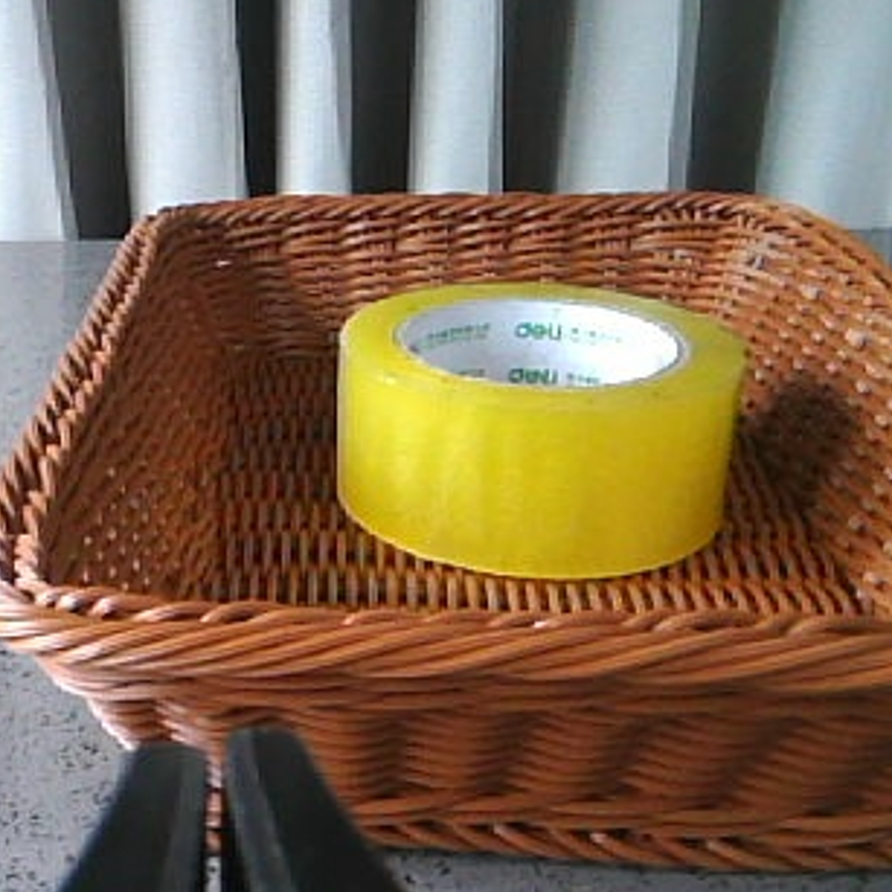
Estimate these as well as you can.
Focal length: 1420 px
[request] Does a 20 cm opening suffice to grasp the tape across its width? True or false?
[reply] True.
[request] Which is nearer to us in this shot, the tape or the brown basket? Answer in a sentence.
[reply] Looking at the tape and the brown basket, the camera sits closer to the brown basket.
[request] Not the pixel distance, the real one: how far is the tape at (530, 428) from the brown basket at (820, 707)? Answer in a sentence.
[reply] Measured point to point, the tape at (530, 428) and the brown basket at (820, 707) are 13.5 cm apart.
